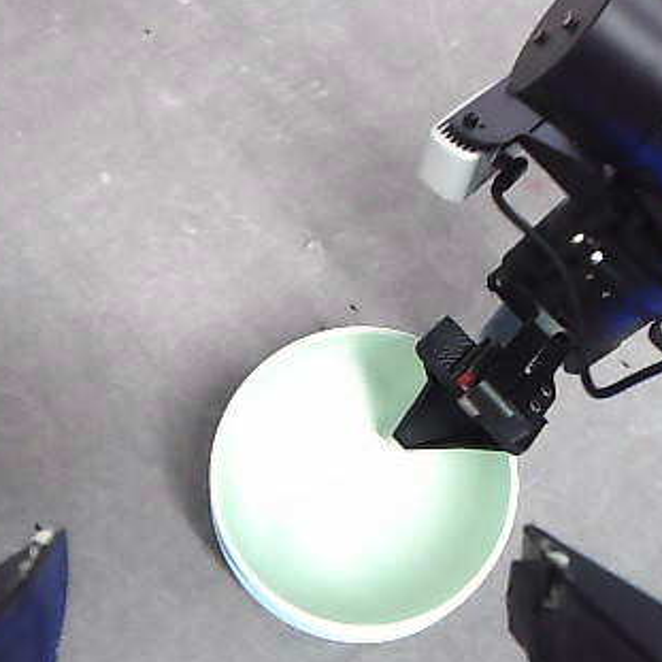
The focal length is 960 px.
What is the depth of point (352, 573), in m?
0.473
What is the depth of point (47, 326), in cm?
54.2
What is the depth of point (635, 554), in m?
0.527
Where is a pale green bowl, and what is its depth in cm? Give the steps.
Pixel: (354, 535)
Edge pixels: (254, 373), (452, 609)
Apparent size = √((452 - 254)² + (609 - 373)²) = 308 px
True size ≈ 14.9 cm
Distance = focal length × true size / apparent size = 960 × 14.9 / 308 = 46.4 cm
